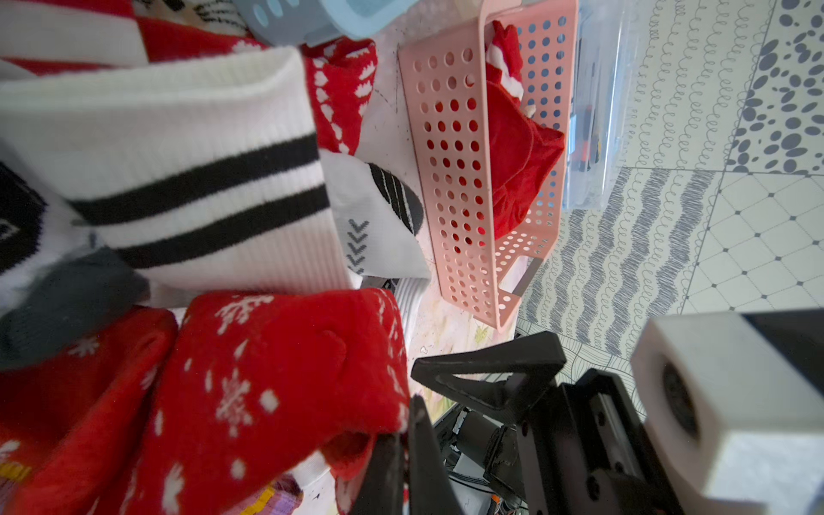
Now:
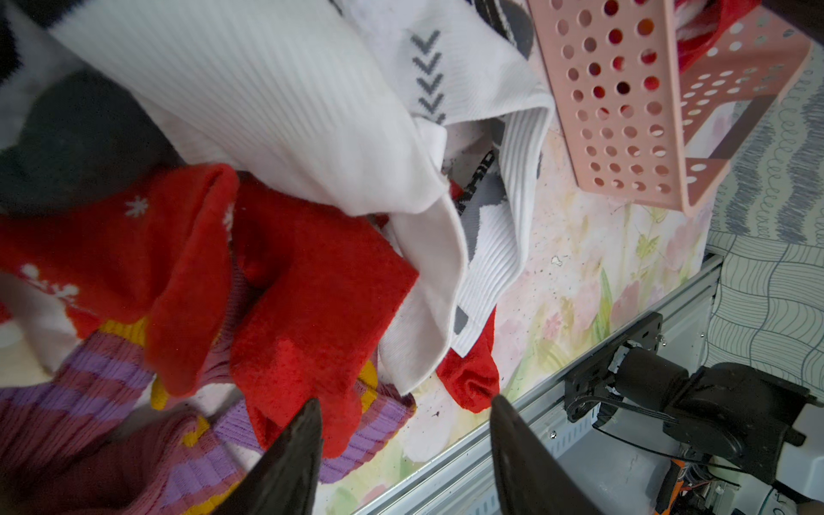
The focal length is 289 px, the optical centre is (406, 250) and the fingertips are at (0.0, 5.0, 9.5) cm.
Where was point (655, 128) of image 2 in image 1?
[483, 269]
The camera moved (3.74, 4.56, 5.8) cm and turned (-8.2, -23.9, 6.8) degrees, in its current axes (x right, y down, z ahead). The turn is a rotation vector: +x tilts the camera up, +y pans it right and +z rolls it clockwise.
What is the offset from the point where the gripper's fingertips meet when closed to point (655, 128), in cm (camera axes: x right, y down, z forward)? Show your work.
Same point in image 1: (483, 269)
Lens distortion: small, but non-square pixels can throw off triangulation
Depth by eye ≈ 18.9 cm
Right of the camera ≈ 16.3 cm
Down from the camera ≈ -7.5 cm
Offset = (right, down, depth) - fingertips = (16.3, -7.5, 18.9) - (0.0, 5.0, 9.5) = (16.3, -12.5, 9.4) cm
Between the fingers? no
